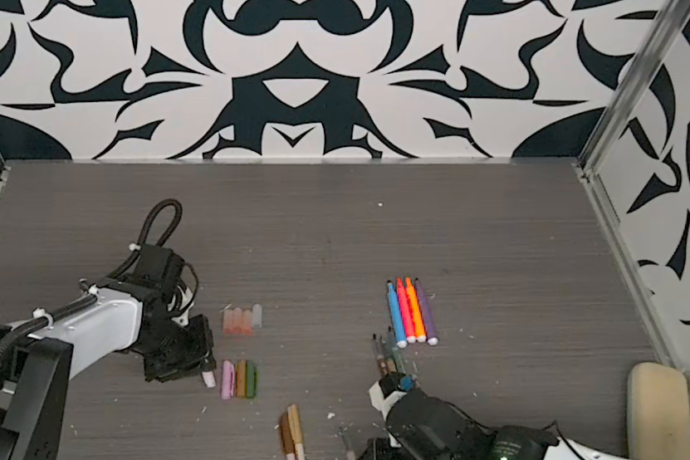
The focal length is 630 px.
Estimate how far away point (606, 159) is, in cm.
123.6
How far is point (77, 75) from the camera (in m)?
1.126
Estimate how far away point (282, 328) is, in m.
0.999
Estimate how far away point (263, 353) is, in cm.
97.5
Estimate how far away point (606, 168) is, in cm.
124.5
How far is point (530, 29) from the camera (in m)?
1.057
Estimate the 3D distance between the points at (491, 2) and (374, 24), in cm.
18.9
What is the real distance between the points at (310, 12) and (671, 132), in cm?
62.8
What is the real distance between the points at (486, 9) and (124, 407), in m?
0.849
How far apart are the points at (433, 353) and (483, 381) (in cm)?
8.3
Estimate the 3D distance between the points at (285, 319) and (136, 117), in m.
0.488
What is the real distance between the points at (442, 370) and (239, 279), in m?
0.353
